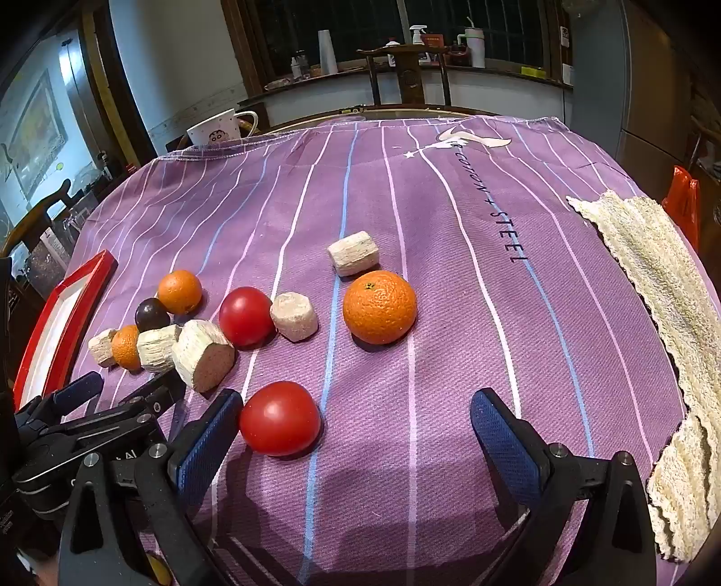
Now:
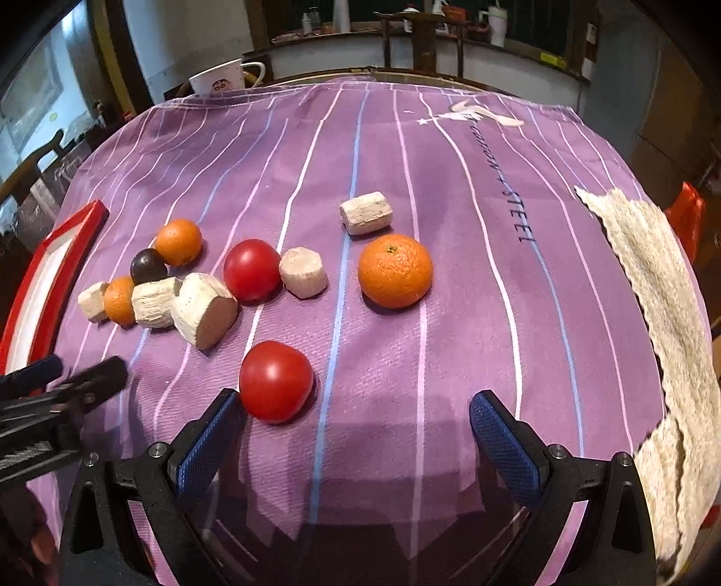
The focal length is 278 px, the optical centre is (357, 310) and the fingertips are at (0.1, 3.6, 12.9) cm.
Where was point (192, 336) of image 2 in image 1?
[190, 380]
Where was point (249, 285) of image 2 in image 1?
[244, 331]
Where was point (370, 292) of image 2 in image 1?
[355, 331]
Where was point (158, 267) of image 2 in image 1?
[161, 315]
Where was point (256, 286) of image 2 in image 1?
[250, 331]
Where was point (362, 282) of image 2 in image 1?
[347, 321]
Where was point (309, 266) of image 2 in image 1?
[298, 309]
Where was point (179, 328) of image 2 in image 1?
[179, 373]
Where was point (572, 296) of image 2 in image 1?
[570, 309]
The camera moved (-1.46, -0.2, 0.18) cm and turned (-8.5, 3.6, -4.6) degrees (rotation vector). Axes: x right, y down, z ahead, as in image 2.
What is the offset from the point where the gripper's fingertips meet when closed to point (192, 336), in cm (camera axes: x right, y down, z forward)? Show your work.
Same point in image 1: (190, 380)
Lens distortion: too large to triangulate
Estimated depth ≈ 11.4 cm
Right of the camera ≈ -7.8 cm
Down from the camera ≈ 1.2 cm
Offset = (right, down, depth) - fingertips = (-7.8, 1.2, 11.4) - (0.1, 3.6, 12.9) = (-7.9, -2.4, -1.5) cm
If I closed now, would that point be between the fingertips? no
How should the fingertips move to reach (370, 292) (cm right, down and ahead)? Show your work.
Same point in image 1: (355, 331)
Lens distortion: small
Without the rotation = (355, 331) rotated by (8.5, -3.6, 4.6) degrees = (337, 289)
Shift in x = 337 - 370 = -33 px
Pixels from centre = 337 - 357 = -20 px
Depth = (focal length × move right - pixels from centre × move ahead) / shift = (278 × (-1.46) - (-20) × 0.18) / (-33) = (-405.88 - (-3.6)) / (-33) = -402.28 / (-33) = 12.2 cm
Right of the camera = (x - centre x) × depth / focal length = (370 - 357) × 12.2 / 278 = 0.6 cm
Down from the camera = (y - centre y) × depth / focal length = (292 - 310) × 12.2 / 278 = -0.8 cm
Offset = (right, down, depth) - fingertips = (0.6, -0.8, 12.2) - (0.1, 3.6, 12.9) = (0.5, -4.4, -0.7) cm
If I closed now, would that point be between the fingertips? no
